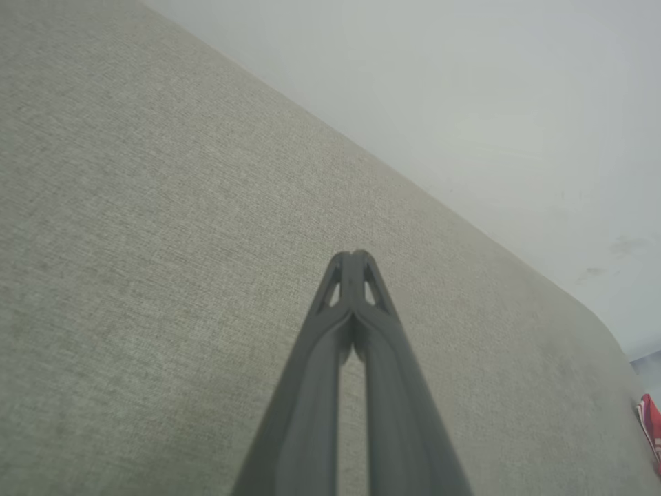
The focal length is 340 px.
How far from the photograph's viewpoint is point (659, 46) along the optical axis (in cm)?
45.2

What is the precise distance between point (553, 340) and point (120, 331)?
17.44 inches

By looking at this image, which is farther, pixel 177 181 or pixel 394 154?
pixel 394 154

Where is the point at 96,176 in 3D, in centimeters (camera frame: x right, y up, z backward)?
(-13.7, 4.3, -20.9)

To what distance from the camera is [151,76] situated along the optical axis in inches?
11.46

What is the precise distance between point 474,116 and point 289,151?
0.40 metres

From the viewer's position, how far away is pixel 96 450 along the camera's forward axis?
142mm

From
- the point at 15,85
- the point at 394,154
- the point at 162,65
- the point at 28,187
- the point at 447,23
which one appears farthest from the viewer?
the point at 394,154

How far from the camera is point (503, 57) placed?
497mm

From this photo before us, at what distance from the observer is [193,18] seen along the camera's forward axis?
0.53 meters

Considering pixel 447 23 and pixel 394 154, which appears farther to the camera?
pixel 394 154

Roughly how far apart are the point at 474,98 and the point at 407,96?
11.2 centimetres

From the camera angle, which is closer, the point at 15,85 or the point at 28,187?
the point at 28,187

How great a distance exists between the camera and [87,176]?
0.675ft

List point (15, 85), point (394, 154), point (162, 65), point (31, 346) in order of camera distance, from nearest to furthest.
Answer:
point (31, 346)
point (15, 85)
point (162, 65)
point (394, 154)

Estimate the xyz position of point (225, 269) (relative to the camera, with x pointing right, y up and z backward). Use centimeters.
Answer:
(-6.4, -1.2, -21.6)

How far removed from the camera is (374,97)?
568 mm

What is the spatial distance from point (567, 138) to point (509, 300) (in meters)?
0.38

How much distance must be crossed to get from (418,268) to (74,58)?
1.064 ft

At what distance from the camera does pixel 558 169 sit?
0.60m

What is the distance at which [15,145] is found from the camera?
0.637 feet

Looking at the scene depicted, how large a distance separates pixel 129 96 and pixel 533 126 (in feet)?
1.96

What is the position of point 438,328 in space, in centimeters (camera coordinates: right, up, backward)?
(9.3, -6.9, -28.7)
